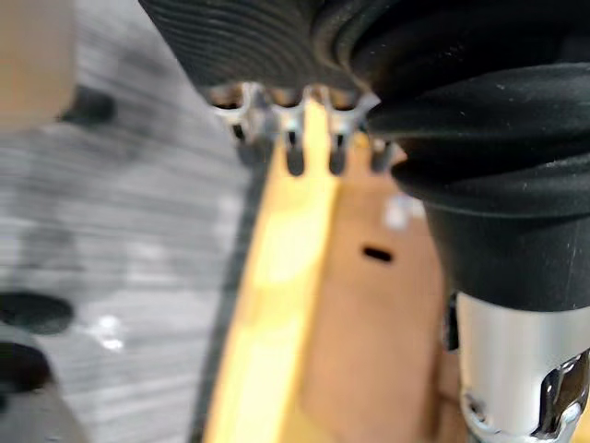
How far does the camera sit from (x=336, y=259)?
595 millimetres

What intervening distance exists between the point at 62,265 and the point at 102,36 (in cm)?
40.6

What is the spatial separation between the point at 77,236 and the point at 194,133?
297mm

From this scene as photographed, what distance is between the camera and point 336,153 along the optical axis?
17.4cm

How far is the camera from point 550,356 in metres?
0.066

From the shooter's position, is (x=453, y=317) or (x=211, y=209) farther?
(x=211, y=209)

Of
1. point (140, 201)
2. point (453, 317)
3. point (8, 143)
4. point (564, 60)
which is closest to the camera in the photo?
point (564, 60)

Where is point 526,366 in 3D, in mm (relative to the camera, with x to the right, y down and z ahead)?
(55, 33, 69)

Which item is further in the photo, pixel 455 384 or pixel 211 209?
pixel 211 209

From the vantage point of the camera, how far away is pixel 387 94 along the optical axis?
0.214 feet

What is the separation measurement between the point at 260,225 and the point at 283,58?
49.2cm

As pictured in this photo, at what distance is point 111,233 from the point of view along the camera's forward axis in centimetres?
53.8

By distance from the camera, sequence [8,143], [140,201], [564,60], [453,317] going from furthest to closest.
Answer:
[140,201], [8,143], [453,317], [564,60]

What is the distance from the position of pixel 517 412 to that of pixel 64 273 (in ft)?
2.118

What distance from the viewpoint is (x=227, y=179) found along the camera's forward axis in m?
0.668

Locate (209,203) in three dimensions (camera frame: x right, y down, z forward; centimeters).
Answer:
(-21.9, -6.4, 65.1)

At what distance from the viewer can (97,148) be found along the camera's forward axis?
1.655 feet

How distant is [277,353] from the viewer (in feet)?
1.955

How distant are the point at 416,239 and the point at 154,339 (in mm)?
583

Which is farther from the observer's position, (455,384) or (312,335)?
(312,335)

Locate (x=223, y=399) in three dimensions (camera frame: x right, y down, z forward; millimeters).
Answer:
(-157, 329, 550)

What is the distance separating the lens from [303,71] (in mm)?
80

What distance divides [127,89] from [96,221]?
0.251 meters
